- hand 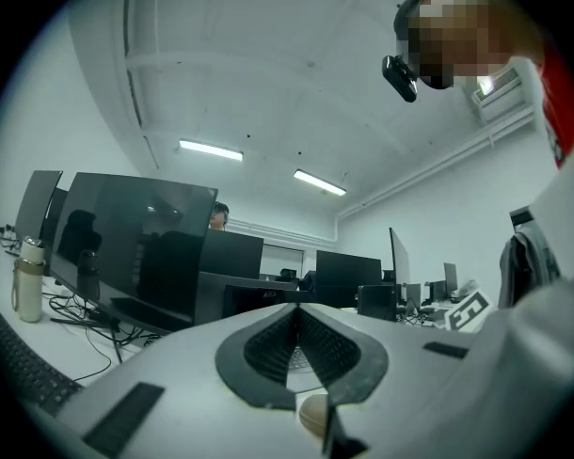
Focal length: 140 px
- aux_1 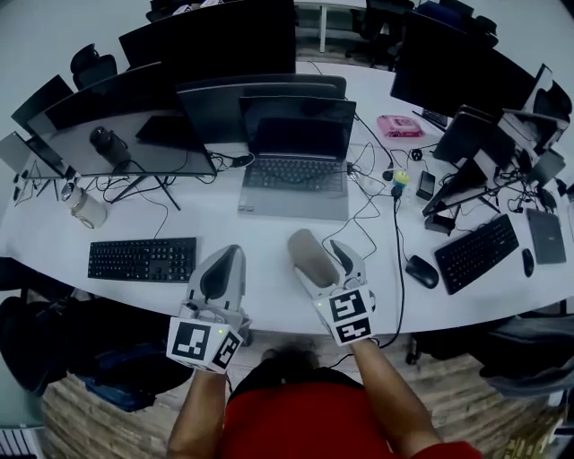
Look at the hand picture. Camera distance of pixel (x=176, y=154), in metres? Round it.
2.9 m
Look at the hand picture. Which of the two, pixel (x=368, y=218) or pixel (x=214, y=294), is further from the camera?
Pixel (x=368, y=218)
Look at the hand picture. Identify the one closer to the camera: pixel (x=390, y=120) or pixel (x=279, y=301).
Pixel (x=279, y=301)
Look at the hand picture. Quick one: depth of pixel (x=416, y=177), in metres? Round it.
1.9 m
